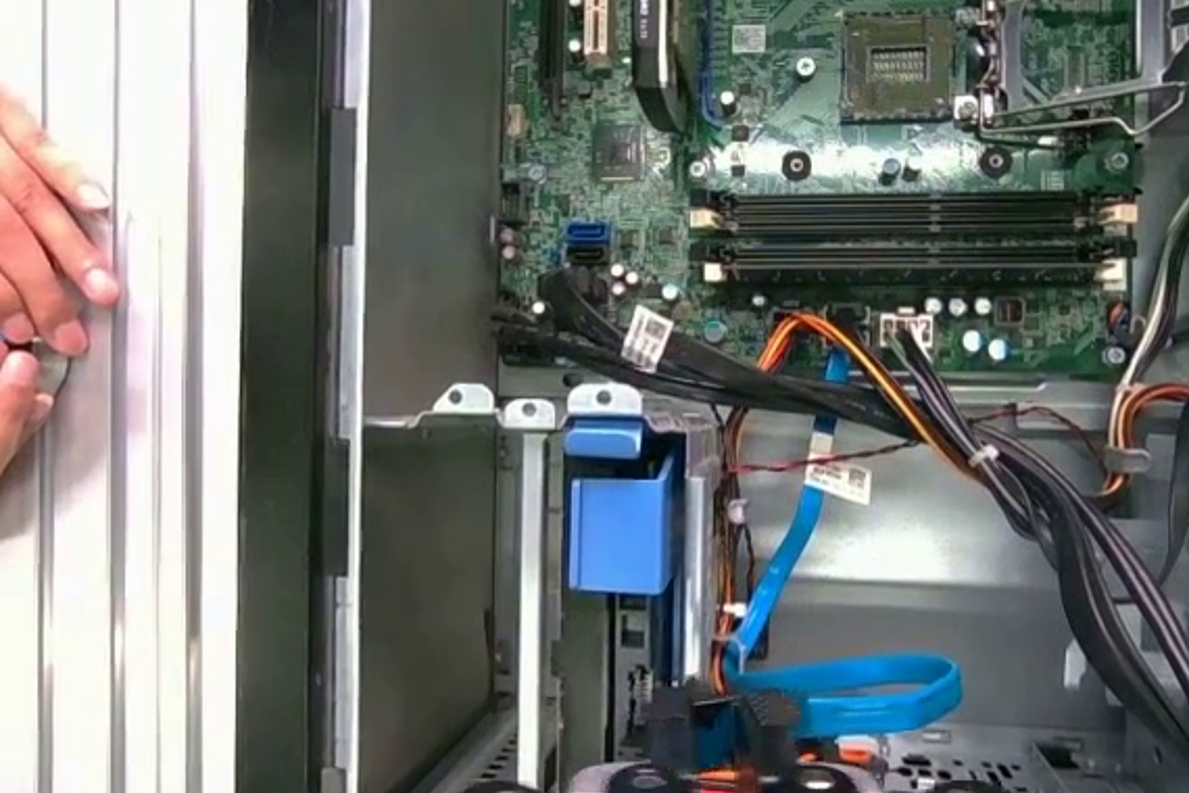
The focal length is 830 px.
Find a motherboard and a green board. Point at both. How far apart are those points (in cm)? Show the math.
Motherboard: pixel (827, 105), depth ≈ 32.6 cm
Green board: pixel (591, 161), depth ≈ 33.9 cm
Difference across the image ≈ 9.6 cm
Depth difference = 33.9 - 32.6 = 1.3 cm
Straight-line distance = √(difference across the image² + depth difference²) = √(9.6² + 1.3²) = 9.7 cm
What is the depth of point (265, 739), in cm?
18.8
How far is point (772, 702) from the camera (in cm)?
14.7
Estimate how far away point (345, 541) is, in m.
0.19
